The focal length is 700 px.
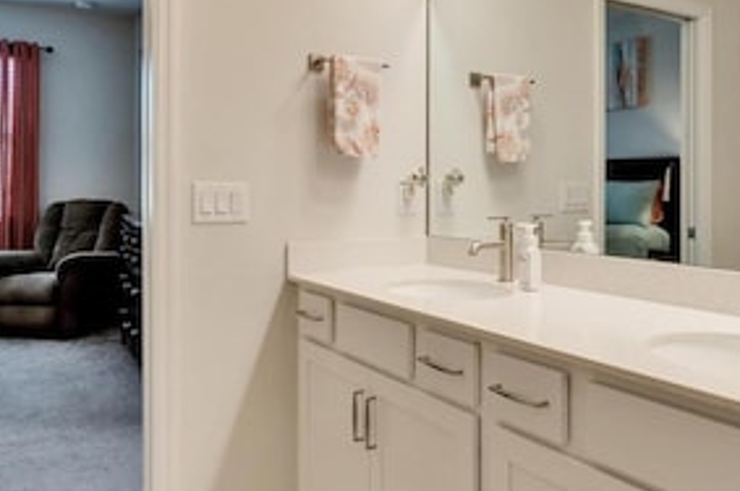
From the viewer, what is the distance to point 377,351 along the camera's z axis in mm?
1760

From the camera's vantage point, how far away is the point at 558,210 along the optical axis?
6.53 feet

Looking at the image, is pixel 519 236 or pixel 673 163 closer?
pixel 673 163

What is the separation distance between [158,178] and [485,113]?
3.37 feet

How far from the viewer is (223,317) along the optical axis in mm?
2127

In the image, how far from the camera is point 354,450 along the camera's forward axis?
1.89m

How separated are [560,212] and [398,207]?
2.02ft

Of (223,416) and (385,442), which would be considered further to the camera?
(223,416)

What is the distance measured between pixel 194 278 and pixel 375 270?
58 cm

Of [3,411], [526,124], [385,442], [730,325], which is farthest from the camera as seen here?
[3,411]

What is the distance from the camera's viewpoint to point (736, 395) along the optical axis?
915mm

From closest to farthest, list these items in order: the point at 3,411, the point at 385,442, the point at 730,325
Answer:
the point at 730,325, the point at 385,442, the point at 3,411

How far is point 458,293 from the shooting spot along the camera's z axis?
6.77ft

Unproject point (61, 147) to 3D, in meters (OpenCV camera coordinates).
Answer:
(-2.65, -0.87, 6.08)

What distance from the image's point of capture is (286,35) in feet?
7.04

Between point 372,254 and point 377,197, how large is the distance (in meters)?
0.20

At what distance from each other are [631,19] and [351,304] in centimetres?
104

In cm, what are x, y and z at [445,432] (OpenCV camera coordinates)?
(17, 39, 152)

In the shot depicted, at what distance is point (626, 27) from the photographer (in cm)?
174

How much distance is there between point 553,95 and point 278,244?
953mm

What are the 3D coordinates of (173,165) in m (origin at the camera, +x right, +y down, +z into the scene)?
(-0.55, -0.23, 1.99)

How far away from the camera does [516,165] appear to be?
2.13 m
